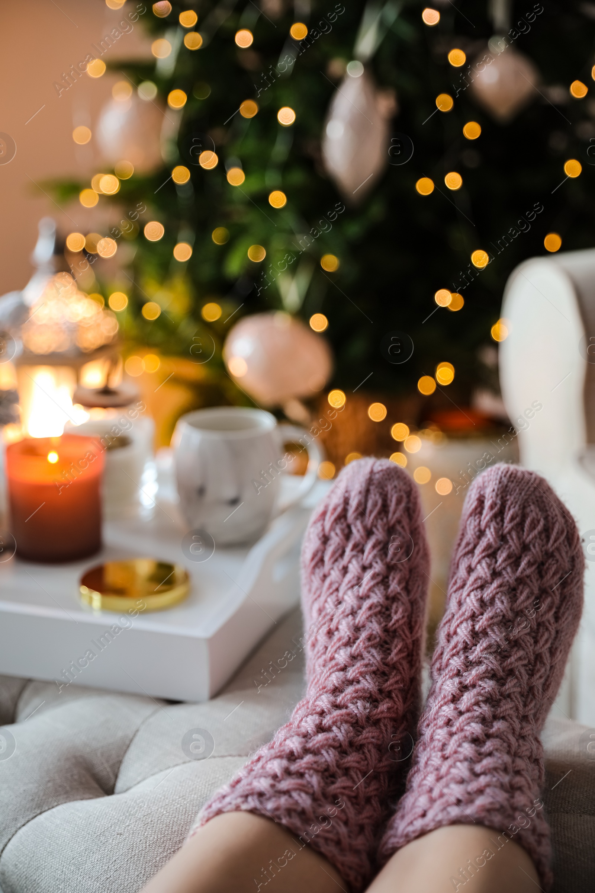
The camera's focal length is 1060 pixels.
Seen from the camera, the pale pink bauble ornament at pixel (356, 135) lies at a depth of 43 inches.
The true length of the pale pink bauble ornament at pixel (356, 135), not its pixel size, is 6 inches.
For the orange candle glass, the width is 4 inches.
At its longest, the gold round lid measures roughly 3 inches.
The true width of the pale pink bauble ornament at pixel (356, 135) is 3 inches.
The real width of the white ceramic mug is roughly 4 inches.
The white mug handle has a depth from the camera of 33 inches.
